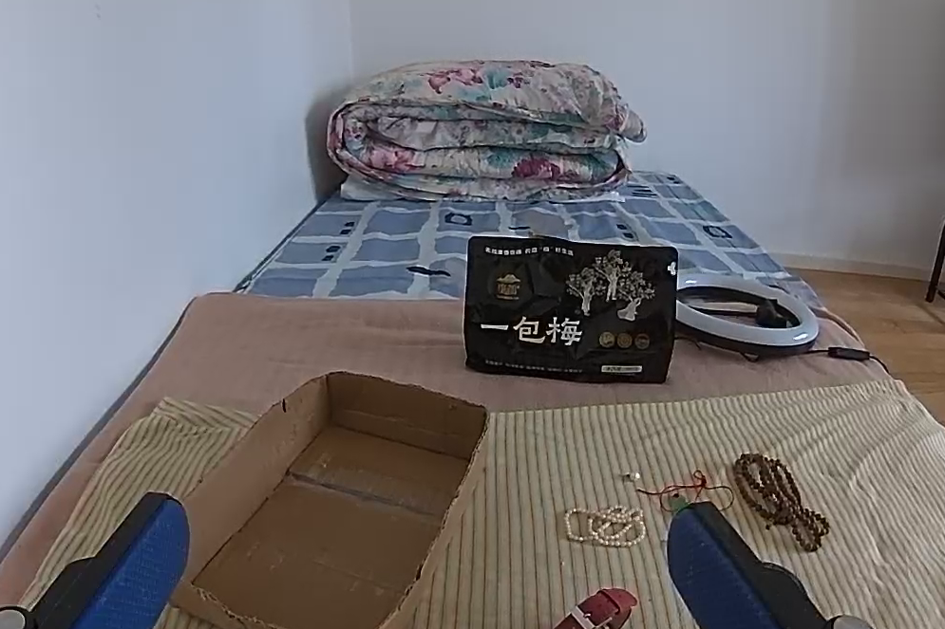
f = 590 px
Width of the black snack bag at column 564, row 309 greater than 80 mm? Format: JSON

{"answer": true}

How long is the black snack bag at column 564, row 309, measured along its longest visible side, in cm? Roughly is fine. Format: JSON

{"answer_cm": 23}

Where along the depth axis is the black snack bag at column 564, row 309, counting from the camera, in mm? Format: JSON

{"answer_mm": 626}

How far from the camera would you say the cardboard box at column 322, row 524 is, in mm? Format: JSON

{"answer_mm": 445}

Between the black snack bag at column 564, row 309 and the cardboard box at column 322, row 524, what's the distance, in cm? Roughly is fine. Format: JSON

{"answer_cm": 35}

